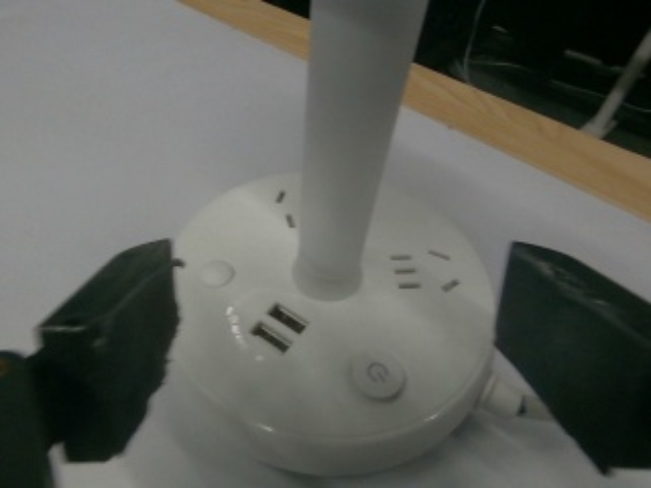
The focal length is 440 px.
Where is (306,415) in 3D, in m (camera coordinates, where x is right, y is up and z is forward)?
(-0.006, -0.047, 0.121)

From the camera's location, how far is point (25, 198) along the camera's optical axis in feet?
0.677

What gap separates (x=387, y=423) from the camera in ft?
0.399

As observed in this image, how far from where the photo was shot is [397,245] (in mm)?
166

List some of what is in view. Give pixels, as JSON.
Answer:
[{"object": "thin white cable", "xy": [501, 399]}]

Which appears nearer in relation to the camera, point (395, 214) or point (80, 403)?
point (80, 403)

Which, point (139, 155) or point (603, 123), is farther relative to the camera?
point (603, 123)

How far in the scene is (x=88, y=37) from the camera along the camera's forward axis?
0.326m

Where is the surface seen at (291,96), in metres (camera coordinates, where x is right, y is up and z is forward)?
(-0.023, 0.097, 0.291)

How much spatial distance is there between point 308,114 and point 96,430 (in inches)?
3.09

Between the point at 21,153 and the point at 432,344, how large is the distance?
9.16 inches

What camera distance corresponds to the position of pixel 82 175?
0.723 ft

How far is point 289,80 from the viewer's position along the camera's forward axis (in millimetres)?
304

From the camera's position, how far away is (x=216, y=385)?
0.124 meters

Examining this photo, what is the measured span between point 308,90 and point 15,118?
23.7cm

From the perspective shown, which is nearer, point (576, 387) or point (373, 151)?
point (576, 387)

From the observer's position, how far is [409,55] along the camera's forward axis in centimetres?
9.4

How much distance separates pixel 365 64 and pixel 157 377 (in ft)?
0.242
